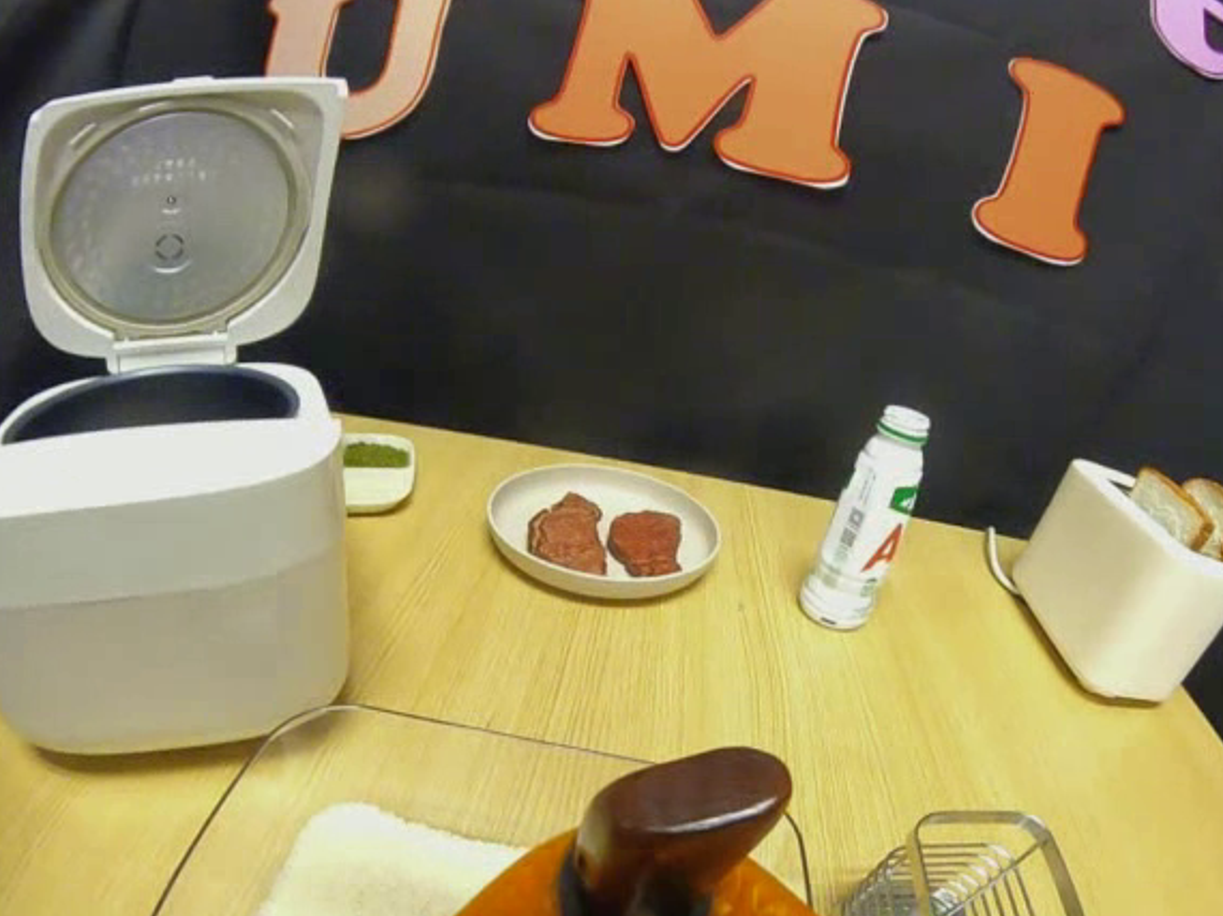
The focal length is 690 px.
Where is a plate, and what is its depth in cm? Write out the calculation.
Location: (625, 494)
Opposite edges: (487, 509), (716, 555)
Apparent size = sqrt((716 - 487)**2 + (555 - 509)**2) = 234 px
Physical size ~ 21.2 cm
Distance = focal length * physical size / apparent size = 690 * 21.2 / 234 = 62.5 cm
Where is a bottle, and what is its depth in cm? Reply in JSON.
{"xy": [872, 509], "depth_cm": 48.1}
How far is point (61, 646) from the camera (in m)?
0.22
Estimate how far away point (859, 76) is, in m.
0.58
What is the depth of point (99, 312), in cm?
38.2
